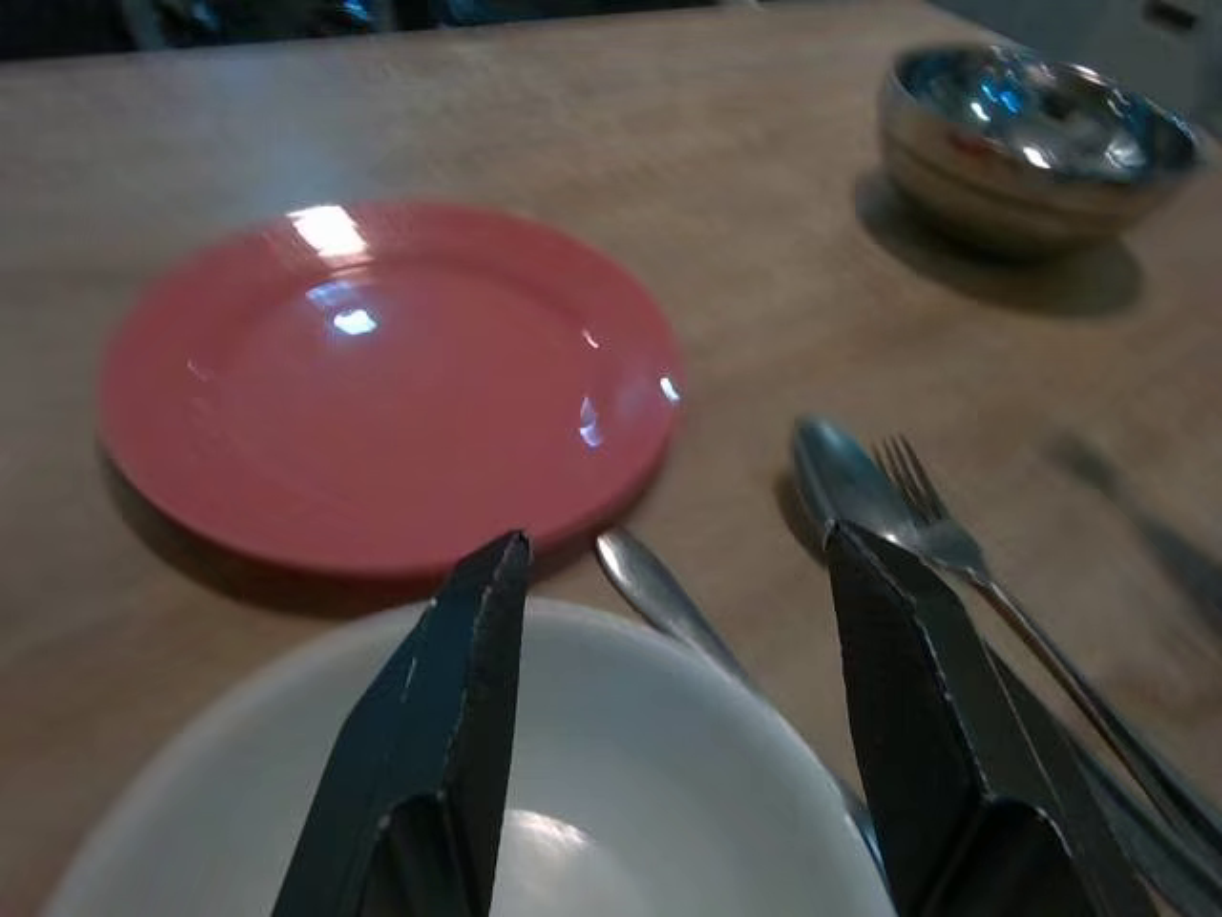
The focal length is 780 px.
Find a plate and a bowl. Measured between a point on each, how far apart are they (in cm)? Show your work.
Plate: pixel (363, 390), depth ≈ 27.2 cm
Bowl: pixel (1024, 180), depth ≈ 35.8 cm
Offset across the image ≈ 29.5 cm
Depth offset = 35.8 - 27.2 = 8.6 cm
Total distance = √(offset across the image² + depth offset²) = √(29.5² + 8.6²) = 30.7 cm
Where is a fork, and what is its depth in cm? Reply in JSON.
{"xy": [936, 535], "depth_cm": 25.7}
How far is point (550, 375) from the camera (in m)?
0.288
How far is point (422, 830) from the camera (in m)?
0.065
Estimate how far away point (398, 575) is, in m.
0.215
